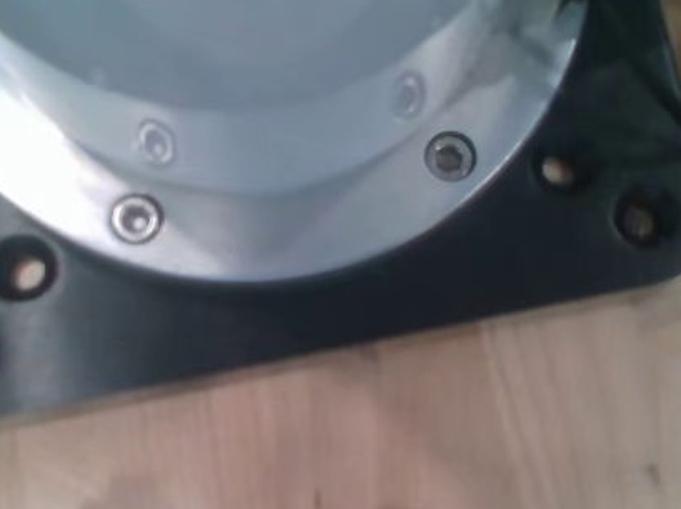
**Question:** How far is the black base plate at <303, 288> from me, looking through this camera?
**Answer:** 166 mm.

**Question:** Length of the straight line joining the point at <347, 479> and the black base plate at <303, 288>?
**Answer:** 37 mm.

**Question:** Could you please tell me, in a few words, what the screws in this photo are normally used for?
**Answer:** Fastening parts together

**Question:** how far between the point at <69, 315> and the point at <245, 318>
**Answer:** 34 mm.

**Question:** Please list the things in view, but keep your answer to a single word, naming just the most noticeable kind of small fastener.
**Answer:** Screws

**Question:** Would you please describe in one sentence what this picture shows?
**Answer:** A shiny round metal part with screws in its rim sits on a black plate with holes, which rests on a light wooden surface.

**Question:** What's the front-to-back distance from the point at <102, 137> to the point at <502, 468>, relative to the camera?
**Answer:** 51 mm.

